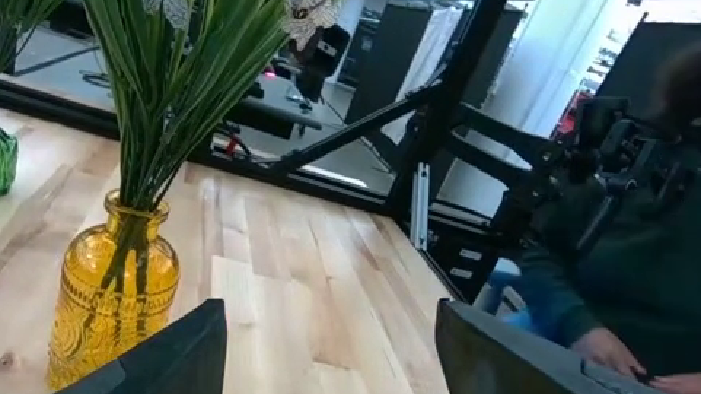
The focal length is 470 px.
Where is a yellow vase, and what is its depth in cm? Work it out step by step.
Position in the image: (121, 260)
Opposite edges: (62, 286), (170, 303)
Apparent size = √((170 - 62)² + (303 - 286)²) = 109 px
Actual size ≈ 5.7 cm
Distance = focal length × actual size / apparent size = 470 × 5.7 / 109 = 24.6 cm
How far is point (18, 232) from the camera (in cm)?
41.0
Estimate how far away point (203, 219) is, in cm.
56.5
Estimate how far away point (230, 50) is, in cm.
18.9
